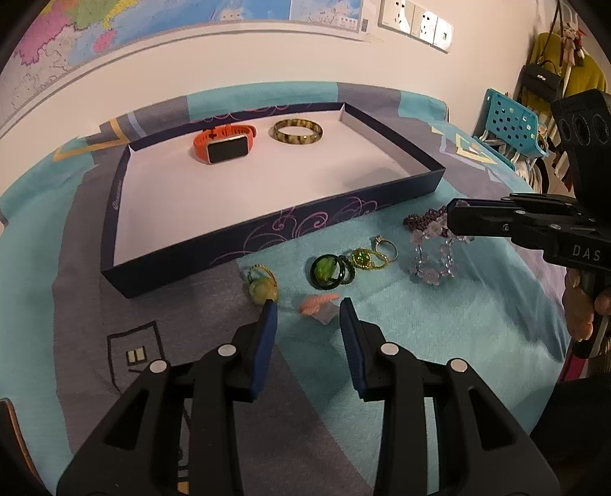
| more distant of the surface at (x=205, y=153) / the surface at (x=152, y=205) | The surface at (x=205, y=153) |
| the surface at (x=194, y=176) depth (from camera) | 198 mm |
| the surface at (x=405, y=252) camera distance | 168 mm |
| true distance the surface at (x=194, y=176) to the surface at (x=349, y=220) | 149 mm |
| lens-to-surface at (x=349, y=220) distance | 181 mm |
